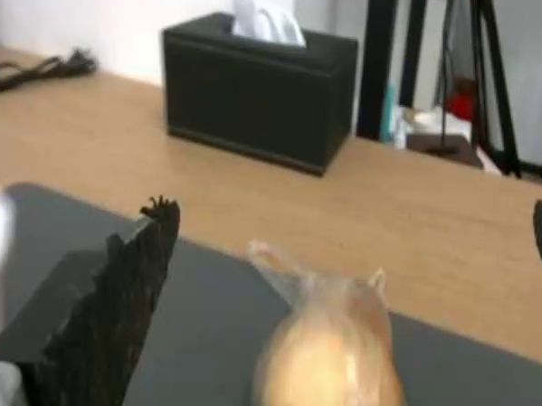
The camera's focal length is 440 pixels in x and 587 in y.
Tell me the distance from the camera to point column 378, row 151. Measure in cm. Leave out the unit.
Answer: 54.5
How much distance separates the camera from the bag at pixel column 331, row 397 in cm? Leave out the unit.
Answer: 19.4
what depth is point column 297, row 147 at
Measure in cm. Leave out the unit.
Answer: 48.4
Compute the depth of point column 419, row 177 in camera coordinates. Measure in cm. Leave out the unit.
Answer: 49.1
